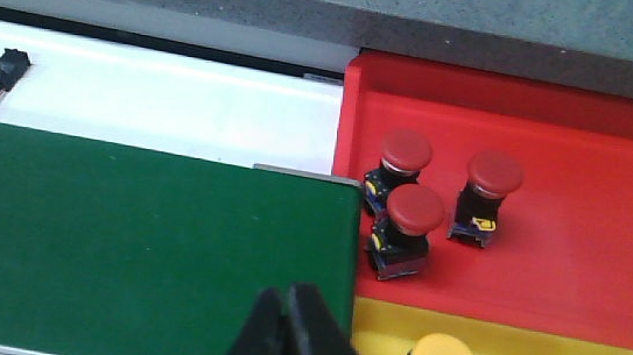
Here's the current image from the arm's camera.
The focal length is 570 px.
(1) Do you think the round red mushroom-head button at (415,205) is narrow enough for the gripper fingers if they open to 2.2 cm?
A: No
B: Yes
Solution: A: No
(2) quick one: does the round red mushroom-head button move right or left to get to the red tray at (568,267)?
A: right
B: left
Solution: A: right
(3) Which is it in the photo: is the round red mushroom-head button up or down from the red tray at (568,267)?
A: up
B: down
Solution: A: up
